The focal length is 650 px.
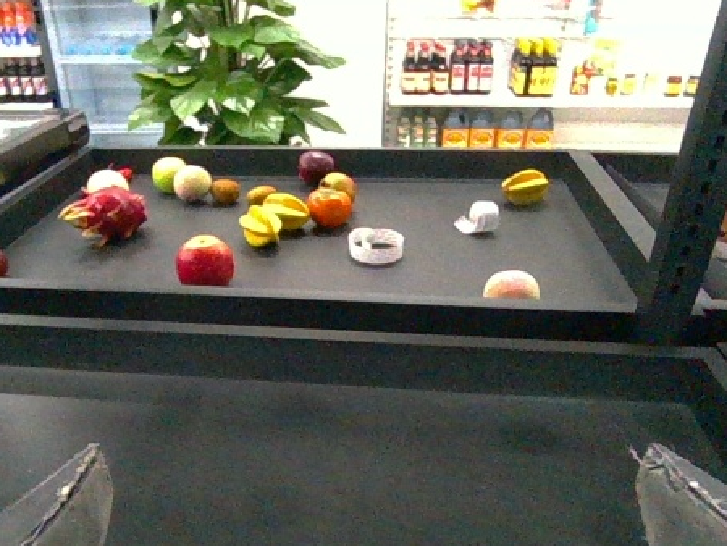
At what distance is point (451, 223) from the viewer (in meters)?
1.306

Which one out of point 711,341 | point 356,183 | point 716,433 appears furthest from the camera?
point 356,183

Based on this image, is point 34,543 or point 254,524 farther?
point 254,524

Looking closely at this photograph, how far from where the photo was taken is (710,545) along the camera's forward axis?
0.084 m

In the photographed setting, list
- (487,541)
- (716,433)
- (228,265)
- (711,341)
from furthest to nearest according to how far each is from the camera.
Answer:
(228,265)
(711,341)
(716,433)
(487,541)

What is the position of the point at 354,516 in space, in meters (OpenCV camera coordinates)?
(-0.009, 0.245, 0.634)

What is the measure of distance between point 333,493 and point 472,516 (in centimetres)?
14.2

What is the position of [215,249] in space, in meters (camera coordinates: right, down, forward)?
(-0.242, -0.038, 1.039)

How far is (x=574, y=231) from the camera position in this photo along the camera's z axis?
4.184 ft

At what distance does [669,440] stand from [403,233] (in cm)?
65.2

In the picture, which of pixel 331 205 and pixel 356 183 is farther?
pixel 356 183

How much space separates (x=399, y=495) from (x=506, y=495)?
11.0 centimetres

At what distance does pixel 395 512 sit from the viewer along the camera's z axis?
2.101ft

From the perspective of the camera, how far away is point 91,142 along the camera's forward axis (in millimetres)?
1627

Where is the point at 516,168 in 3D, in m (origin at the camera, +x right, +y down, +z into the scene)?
(0.350, -0.239, 1.543)

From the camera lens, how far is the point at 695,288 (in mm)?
796

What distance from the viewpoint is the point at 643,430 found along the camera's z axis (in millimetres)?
745

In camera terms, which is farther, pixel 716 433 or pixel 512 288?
pixel 512 288

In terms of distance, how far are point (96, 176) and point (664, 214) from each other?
1.107 metres

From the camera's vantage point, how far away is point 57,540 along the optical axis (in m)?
0.076

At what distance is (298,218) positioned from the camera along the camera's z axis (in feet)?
4.148

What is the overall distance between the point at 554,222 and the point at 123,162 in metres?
1.026

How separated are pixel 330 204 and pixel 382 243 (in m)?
0.176
